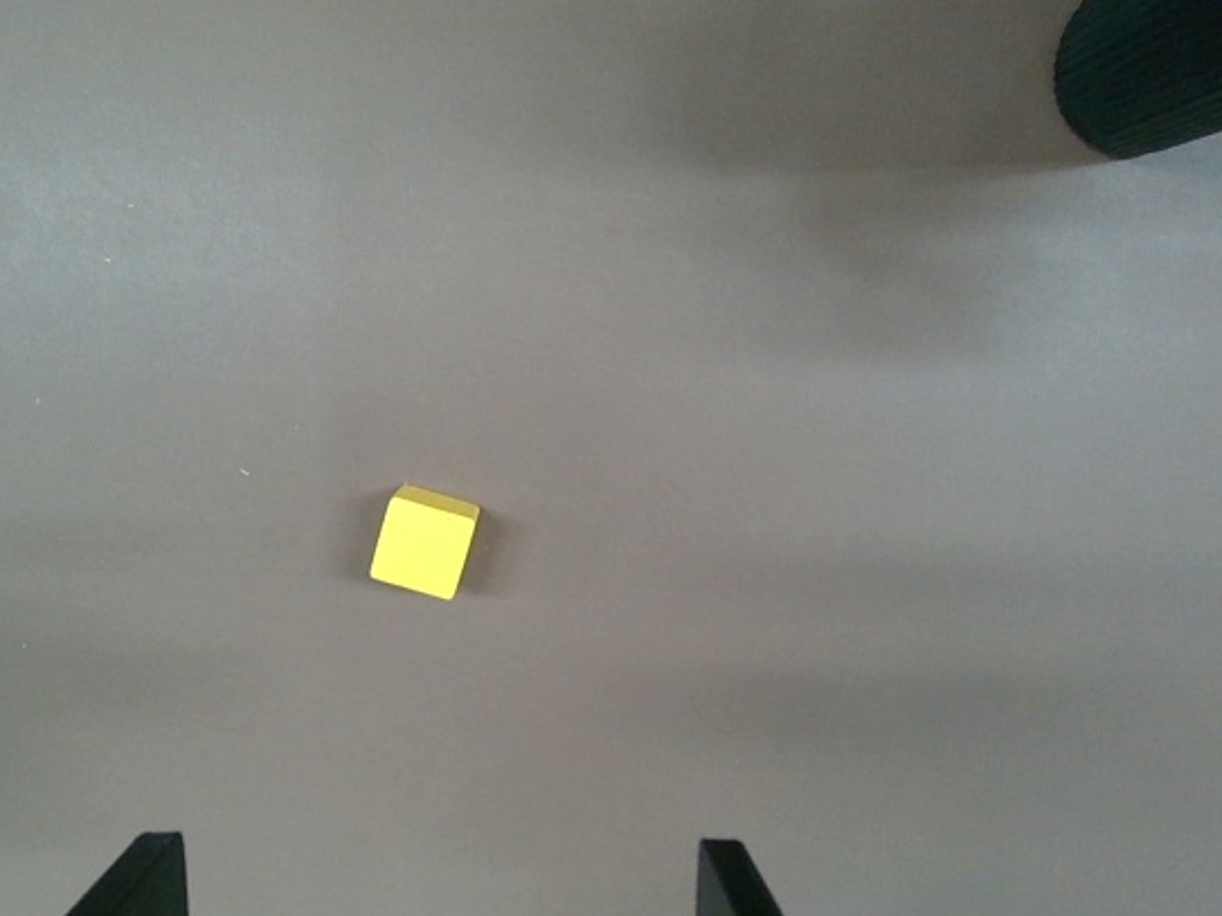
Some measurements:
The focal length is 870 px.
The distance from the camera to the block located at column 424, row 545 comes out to 491 mm.
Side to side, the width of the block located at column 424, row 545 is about 53 mm.
